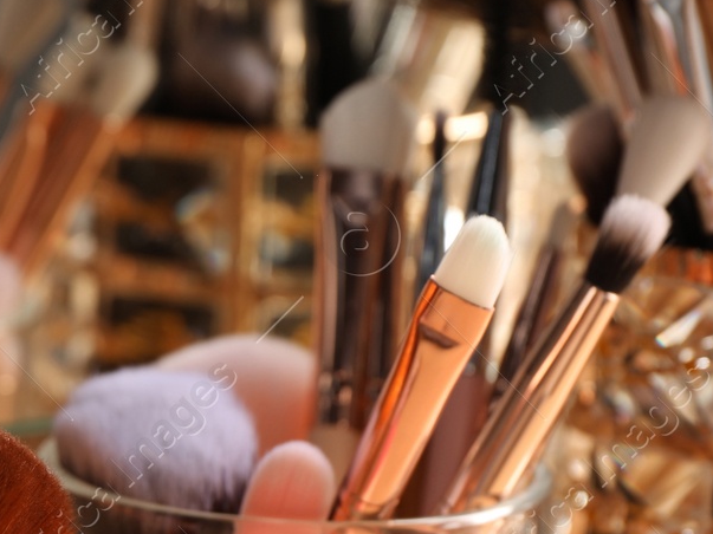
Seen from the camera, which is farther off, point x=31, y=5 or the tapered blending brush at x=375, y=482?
The farther one is point x=31, y=5.
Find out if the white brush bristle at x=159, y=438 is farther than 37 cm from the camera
yes
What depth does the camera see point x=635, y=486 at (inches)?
About 21.4 in.
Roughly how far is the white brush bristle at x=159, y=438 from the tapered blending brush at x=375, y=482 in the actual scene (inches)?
Approximately 1.6 in.
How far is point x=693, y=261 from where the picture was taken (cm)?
I'd estimate 51.7 cm.
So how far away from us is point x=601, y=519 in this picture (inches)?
I'd estimate 21.7 in.
